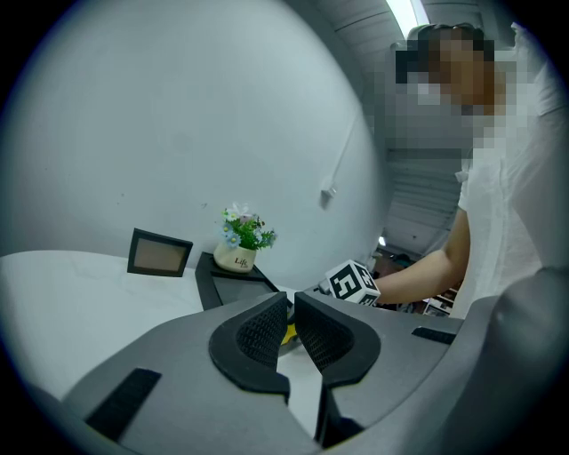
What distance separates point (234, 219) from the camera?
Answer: approx. 32.8 cm
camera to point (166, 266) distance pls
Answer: approx. 27.6 cm
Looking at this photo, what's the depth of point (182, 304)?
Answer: approx. 24.2 cm
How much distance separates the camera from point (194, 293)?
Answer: approx. 29.6 cm
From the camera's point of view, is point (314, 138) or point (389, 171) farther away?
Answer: point (389, 171)
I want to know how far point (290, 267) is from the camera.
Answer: approx. 73.1 cm
